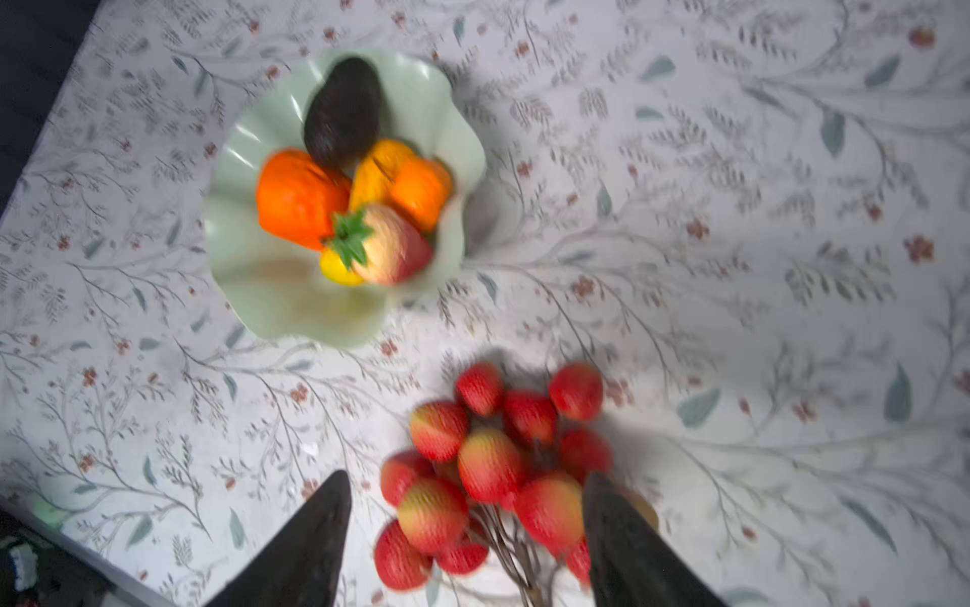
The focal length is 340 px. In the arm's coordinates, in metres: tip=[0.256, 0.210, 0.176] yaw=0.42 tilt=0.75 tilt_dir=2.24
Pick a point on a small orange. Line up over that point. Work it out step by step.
Small orange: at (422, 182)
Where the gripper would land: (506, 439)
Error right in the picture: about -0.054 m
Error up in the picture: about 0.159 m
Picture right, in the arm's axes = (cos(yaw), sin(yaw)) = (cos(0.42), sin(0.42)) = (0.913, 0.408)
Picture up, in the arm's axes = (-sin(yaw), cos(yaw)) = (-0.408, 0.913)
Move = error right * picture right + error up * picture up = -0.054 * (0.913, 0.408) + 0.159 * (-0.408, 0.913) = (-0.114, 0.123) m
Goal = tip + move = (0.256, 0.210) + (-0.114, 0.123) = (0.142, 0.333) m
Distance to move = sqrt((-0.114)^2 + 0.123^2) = 0.168 m
Lined up to begin with (within 0.02 m)? 0.168 >= 0.02, so no
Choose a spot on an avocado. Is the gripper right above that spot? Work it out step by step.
Avocado: at (345, 106)
Where the gripper would land: (506, 439)
Error right in the picture: about -0.109 m
Error up in the picture: about 0.213 m
Picture right, in the arm's axes = (cos(yaw), sin(yaw)) = (cos(0.42), sin(0.42)) = (0.913, 0.408)
Picture up, in the arm's axes = (-sin(yaw), cos(yaw)) = (-0.408, 0.913)
Move = error right * picture right + error up * picture up = -0.109 * (0.913, 0.408) + 0.213 * (-0.408, 0.913) = (-0.186, 0.150) m
Goal = tip + move = (0.256, 0.210) + (-0.186, 0.150) = (0.070, 0.360) m
Distance to move = sqrt((-0.186)^2 + 0.150^2) = 0.239 m
Lined up (within 0.02 m)? 0.239 >= 0.02, so no
